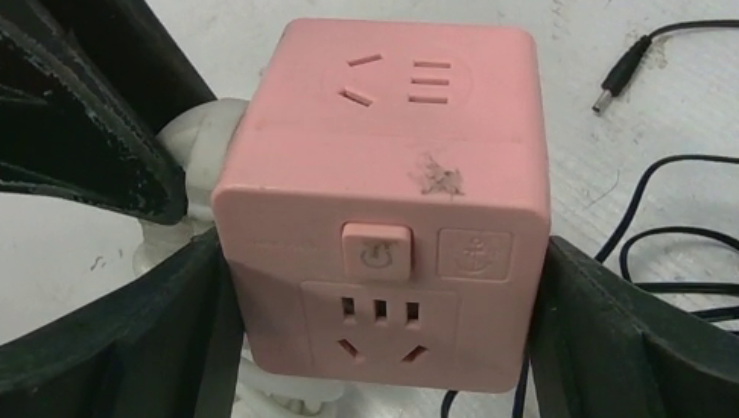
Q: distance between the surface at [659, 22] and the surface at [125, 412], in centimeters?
approx. 25 cm
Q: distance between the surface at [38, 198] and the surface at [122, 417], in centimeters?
approx. 34 cm
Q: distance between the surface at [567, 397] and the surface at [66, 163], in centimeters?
approx. 11 cm
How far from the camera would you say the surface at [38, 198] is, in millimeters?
approx. 383 mm
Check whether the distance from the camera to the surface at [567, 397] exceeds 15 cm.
no
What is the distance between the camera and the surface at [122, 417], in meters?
approx. 0.08 m
